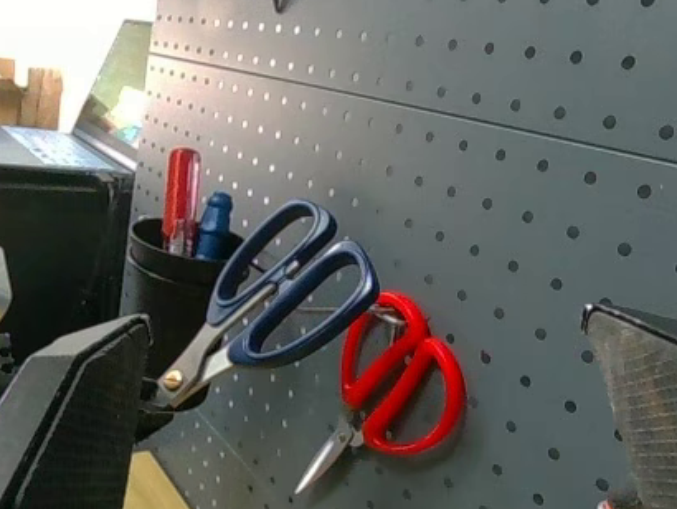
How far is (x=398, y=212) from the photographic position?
36.3cm

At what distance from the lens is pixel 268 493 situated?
0.47 m

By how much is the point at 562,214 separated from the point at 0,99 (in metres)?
1.25

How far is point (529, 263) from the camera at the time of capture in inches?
11.76

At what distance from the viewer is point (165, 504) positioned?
22.76 inches

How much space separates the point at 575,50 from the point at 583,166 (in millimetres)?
49

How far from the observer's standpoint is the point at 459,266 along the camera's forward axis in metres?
0.33

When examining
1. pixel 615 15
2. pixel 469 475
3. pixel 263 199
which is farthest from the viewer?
pixel 263 199

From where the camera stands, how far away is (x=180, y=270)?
0.39 meters

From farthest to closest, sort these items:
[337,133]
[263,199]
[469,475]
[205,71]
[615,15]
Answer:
[205,71] → [263,199] → [337,133] → [469,475] → [615,15]

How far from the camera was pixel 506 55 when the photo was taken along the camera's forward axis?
1.014ft

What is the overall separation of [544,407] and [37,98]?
1.30m

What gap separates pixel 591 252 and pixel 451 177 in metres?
0.08

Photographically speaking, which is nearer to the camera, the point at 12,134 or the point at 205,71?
the point at 205,71

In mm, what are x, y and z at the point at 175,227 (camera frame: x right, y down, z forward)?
(-106, -18, 419)

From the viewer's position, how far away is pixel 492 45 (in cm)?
31.5

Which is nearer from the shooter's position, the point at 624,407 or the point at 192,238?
the point at 624,407

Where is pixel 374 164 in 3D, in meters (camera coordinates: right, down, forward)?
(0.020, -0.052, 0.379)

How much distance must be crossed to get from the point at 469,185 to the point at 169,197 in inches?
7.85

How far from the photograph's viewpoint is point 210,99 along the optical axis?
1.777ft

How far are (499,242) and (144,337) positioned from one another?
233 millimetres

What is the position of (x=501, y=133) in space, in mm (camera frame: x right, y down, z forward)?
(76, -56, 311)

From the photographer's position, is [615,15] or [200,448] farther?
[200,448]
